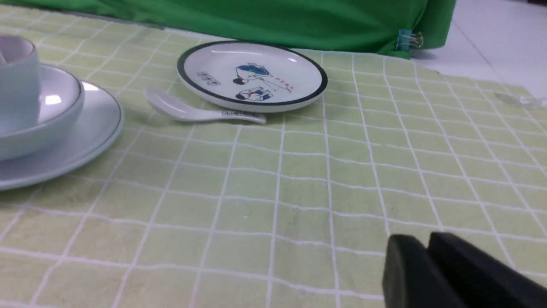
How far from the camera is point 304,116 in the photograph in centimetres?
46.6

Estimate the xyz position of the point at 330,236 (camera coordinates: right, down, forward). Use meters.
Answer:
(0.045, 0.063, 0.308)

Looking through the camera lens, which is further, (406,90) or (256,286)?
(406,90)

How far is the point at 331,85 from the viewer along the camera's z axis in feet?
1.817

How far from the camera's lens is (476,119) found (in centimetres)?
51.6

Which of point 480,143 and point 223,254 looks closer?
point 223,254

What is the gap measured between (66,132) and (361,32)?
0.497 metres

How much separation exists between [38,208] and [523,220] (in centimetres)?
41.0

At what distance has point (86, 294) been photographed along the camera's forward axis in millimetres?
245

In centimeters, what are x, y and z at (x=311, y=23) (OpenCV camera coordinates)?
(6.3, -22.1, 64.1)

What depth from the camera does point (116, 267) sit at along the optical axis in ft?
0.866

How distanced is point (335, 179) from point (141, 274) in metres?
0.193

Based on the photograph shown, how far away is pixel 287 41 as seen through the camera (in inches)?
25.84

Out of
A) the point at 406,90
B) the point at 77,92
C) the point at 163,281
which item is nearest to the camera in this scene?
the point at 163,281

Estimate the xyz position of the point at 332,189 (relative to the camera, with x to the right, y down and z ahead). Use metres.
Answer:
(0.055, 0.030, 0.358)

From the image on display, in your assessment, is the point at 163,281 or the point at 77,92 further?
the point at 77,92

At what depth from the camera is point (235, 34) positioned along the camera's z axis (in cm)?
64.6

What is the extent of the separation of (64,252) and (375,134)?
13.20 inches

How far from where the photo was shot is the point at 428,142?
1.483 feet

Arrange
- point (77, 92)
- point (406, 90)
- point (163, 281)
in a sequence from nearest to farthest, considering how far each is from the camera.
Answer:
1. point (163, 281)
2. point (77, 92)
3. point (406, 90)

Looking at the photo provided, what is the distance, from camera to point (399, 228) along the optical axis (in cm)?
32.5

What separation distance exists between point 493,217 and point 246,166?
0.231m

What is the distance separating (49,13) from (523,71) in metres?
0.829
